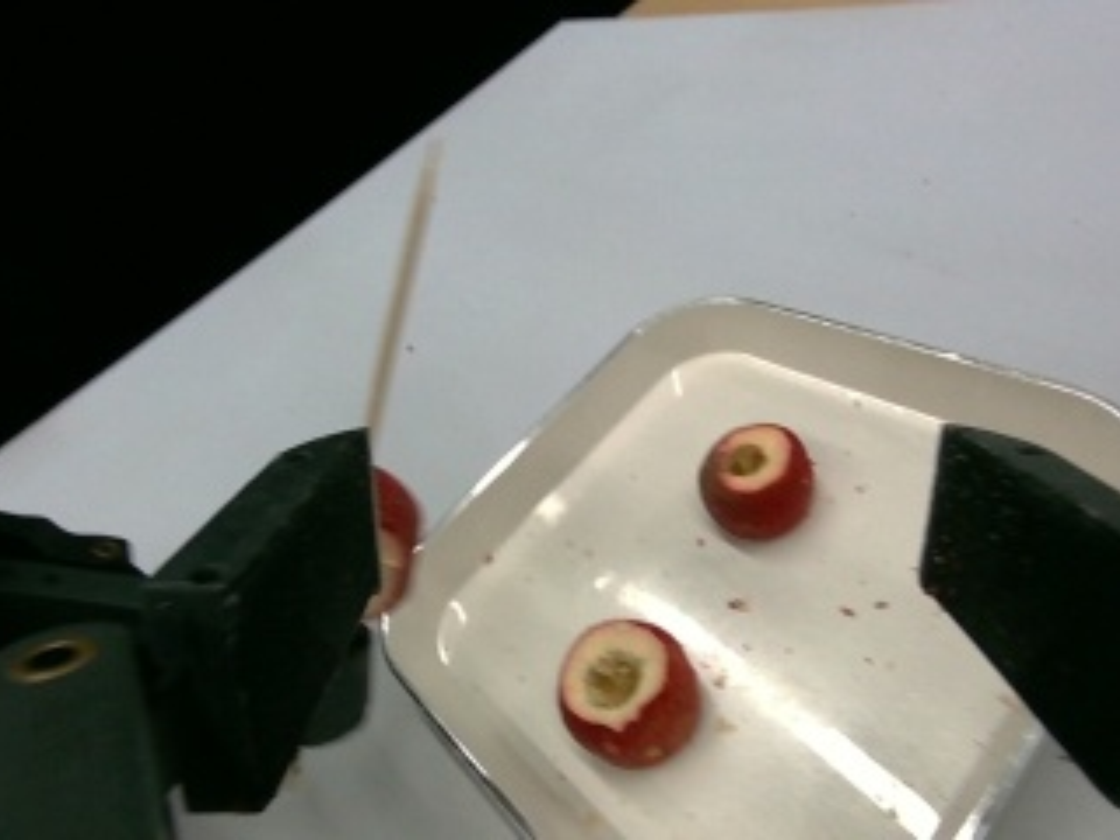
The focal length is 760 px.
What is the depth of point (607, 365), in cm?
24.5
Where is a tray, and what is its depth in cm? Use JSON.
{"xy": [869, 733], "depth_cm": 15.5}
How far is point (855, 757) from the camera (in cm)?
15.3
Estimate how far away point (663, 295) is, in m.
0.291
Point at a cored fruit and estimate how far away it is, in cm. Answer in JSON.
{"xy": [628, 677], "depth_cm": 16.5}
